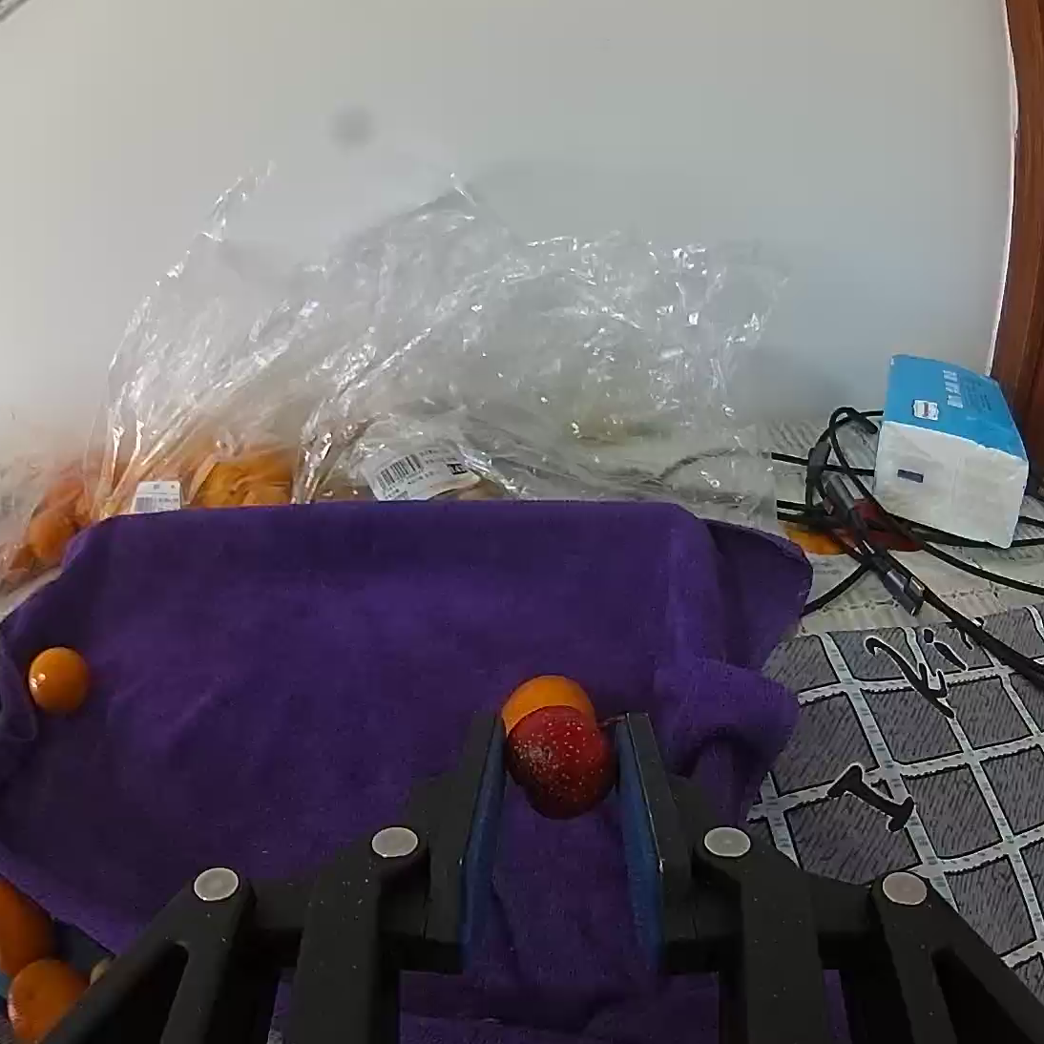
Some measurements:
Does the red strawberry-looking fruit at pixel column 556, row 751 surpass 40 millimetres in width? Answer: no
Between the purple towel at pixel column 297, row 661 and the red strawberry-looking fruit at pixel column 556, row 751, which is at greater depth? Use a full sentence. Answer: Of the purple towel at pixel column 297, row 661 and the red strawberry-looking fruit at pixel column 556, row 751, the one with the larger depth is the purple towel.
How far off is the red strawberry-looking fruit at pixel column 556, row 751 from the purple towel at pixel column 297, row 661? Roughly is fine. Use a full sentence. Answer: The direct distance between the purple towel at pixel column 297, row 661 and the red strawberry-looking fruit at pixel column 556, row 751 works out to 16 centimetres.
